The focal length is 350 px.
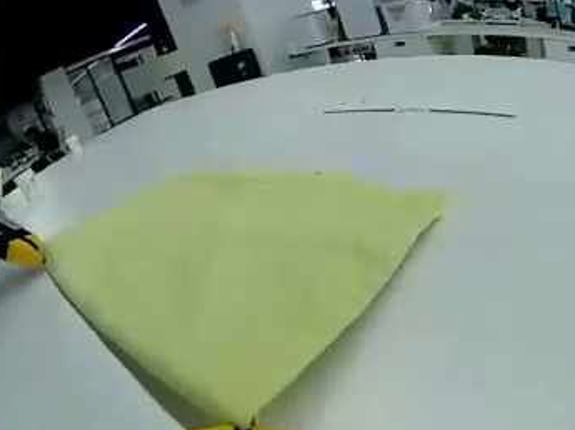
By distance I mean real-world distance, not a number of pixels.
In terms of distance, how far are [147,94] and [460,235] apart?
6.46 meters

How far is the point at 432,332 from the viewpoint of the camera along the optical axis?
147 mm

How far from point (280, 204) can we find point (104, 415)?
192 mm

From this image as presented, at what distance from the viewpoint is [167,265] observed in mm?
235

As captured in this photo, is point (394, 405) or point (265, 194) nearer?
point (394, 405)

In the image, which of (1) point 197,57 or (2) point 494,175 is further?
(1) point 197,57

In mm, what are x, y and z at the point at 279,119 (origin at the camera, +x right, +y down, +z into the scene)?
(-11, -167, 596)

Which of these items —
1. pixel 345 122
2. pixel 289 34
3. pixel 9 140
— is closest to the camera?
pixel 345 122

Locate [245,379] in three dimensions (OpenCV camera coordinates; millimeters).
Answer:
(-16, 68, 135)

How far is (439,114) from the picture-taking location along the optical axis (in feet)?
1.38

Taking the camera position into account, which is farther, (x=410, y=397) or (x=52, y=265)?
(x=52, y=265)

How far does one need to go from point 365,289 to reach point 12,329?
307 mm

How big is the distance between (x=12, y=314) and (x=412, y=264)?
1.184 ft

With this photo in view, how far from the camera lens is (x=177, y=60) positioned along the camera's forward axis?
3.11m

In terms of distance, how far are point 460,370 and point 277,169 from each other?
0.28 metres

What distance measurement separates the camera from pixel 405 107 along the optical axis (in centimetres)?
47.3

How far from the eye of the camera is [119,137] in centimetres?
116.7

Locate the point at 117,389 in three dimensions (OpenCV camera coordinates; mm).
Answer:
(-91, 94, 158)

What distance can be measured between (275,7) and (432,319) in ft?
10.29

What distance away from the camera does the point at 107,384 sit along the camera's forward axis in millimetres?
162

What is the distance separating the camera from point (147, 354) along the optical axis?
0.564ft

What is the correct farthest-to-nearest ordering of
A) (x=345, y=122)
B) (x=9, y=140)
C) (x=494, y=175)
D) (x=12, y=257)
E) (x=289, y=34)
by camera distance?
1. (x=9, y=140)
2. (x=289, y=34)
3. (x=345, y=122)
4. (x=12, y=257)
5. (x=494, y=175)

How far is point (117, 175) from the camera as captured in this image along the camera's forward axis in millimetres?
611
